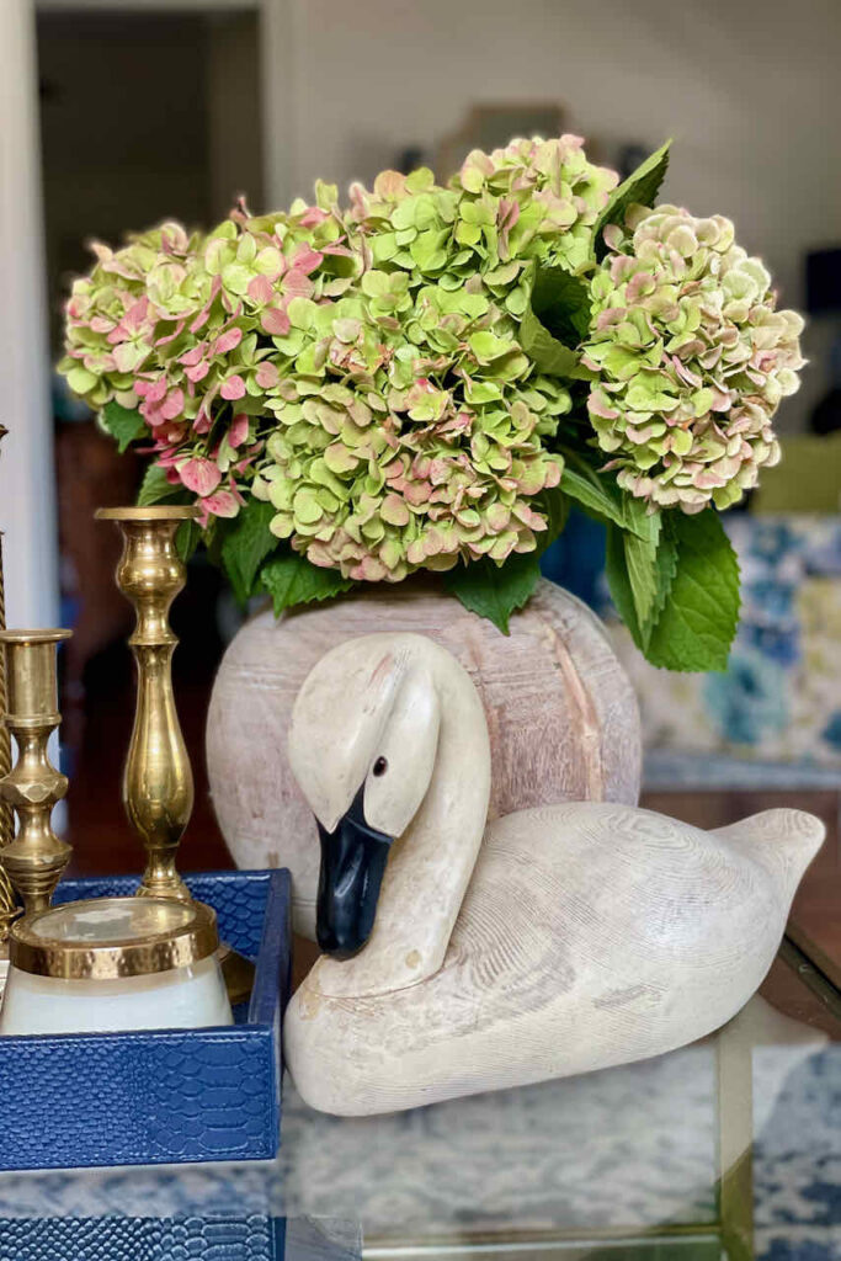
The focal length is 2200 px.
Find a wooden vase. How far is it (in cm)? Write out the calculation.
Location: (514, 682)
Opposite edges: (207, 746), (627, 682)
Size in the image = sqrt((627 - 207)^2 + (746 - 682)^2) = 425 px
Actual size: about 27.0 cm
Distance = focal length * actual size / size in the image = 2200 * 27.0 / 425 = 139.8 cm
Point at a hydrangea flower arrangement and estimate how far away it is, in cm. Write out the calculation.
Location: (453, 383)
Opposite edges: (64, 358), (771, 409)
Size in the image = sqrt((771 - 64)^2 + (409 - 358)^2) = 709 px
Actual size: about 42.8 cm
Distance = focal length * actual size / size in the image = 2200 * 42.8 / 709 = 132.8 cm
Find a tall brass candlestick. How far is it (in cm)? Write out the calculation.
Location: (154, 695)
Opposite edges: (147, 510), (161, 895)
Size in the image = sqrt((161 - 147)^2 + (895 - 510)^2) = 385 px
Actual size: about 22.5 cm
Distance = focal length * actual size / size in the image = 2200 * 22.5 / 385 = 128.6 cm
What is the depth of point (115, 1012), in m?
1.126
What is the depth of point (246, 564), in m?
1.408
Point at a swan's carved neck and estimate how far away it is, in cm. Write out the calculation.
Location: (425, 852)
Opposite edges: (382, 991), (468, 676)
Size in the image = sqrt((468 - 382)^2 + (991 - 676)^2) = 327 px
Actual size: about 18.1 cm
Distance = focal length * actual size / size in the image = 2200 * 18.1 / 327 = 121.8 cm
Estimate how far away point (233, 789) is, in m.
1.418
